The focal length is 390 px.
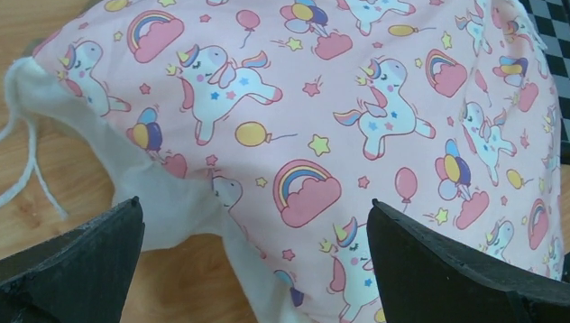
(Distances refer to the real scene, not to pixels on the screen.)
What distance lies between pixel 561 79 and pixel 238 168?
0.59m

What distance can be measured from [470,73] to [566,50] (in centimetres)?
48.3

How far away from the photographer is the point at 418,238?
0.11 meters

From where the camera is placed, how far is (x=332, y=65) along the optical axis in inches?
8.70

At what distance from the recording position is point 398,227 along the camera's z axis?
12.0 centimetres

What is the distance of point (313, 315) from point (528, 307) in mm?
153

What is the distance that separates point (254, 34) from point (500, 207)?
180mm

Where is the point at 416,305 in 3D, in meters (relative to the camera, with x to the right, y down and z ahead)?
(0.035, 0.039, 0.107)

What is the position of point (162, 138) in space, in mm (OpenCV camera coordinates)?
(-67, -13, 209)

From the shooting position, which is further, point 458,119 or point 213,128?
point 458,119

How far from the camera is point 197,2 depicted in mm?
226

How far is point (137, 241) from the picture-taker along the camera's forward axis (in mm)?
138

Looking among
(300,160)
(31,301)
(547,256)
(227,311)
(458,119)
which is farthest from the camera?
(227,311)

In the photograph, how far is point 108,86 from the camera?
21.7cm

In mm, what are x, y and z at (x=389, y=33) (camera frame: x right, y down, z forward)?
(65, -80, 249)

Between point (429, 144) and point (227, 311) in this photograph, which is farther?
point (227, 311)

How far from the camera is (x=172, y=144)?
0.676 ft

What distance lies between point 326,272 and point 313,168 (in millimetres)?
52

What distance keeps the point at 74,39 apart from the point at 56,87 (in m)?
0.03

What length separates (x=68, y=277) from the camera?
3.41 inches

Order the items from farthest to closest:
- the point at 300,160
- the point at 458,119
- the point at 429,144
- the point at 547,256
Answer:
the point at 547,256 → the point at 458,119 → the point at 429,144 → the point at 300,160

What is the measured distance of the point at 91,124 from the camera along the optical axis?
28.5 cm

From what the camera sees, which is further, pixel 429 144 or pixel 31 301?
pixel 429 144
